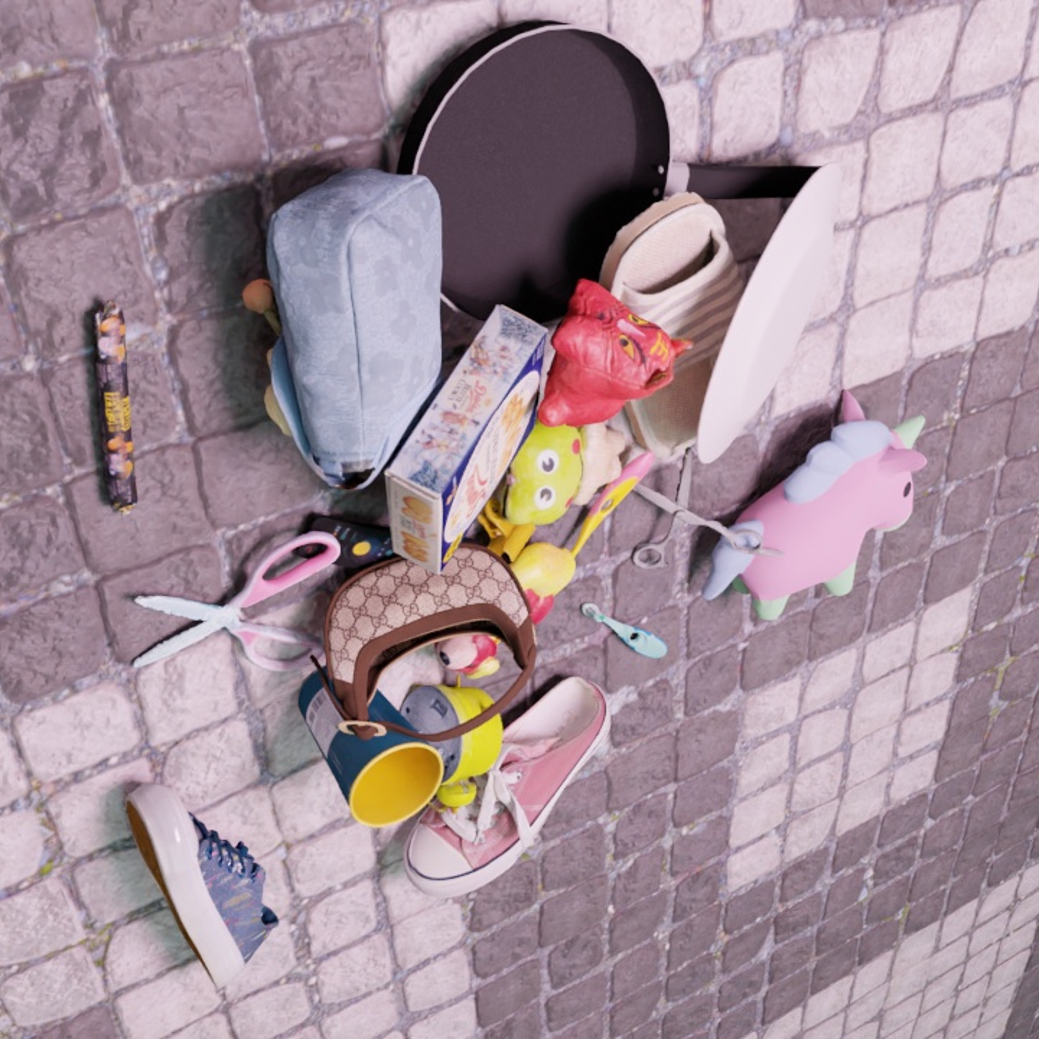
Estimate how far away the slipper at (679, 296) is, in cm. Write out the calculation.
Edges: (698, 193), (625, 428)
Real size across the line of sight ≈ 18.6 cm
Apparent size = √((698 − 625)² + (428 − 193)²) = 246 px
Focal length ≈ 1320 px
Distance from the camera = focal length × real size ÷ apparent size = 1320 × 18.6 ÷ 246 = 99.8 cm
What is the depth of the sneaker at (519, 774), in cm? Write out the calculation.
Edges: (606, 696), (419, 888)
Real size across the line of sight ≈ 23.5 cm
Apparent size = √((606 − 419)² + (888 − 696)²) = 268 px
Distance from the camera = focal length × real size ÷ apparent size = 1320 × 23.5 ÷ 268 = 115.7 cm
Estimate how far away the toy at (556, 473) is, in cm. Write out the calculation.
Edges: (507, 473), (619, 473)
Real size across the line of sight ≈ 8.7 cm
Apparent size = 619 − 507 = 112 px
Distance from the camera = focal length × real size ÷ apparent size = 1320 × 8.7 ÷ 112 = 102.5 cm
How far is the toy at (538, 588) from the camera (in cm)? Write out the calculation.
Edges: (563, 548), (456, 673)
Real size across the line of sight ≈ 13.3 cm
Apparent size = √((563 − 456)² + (673 − 548)²) = 165 px
Distance from the camera = focal length × real size ÷ apparent size = 1320 × 13.3 ÷ 165 = 106.4 cm
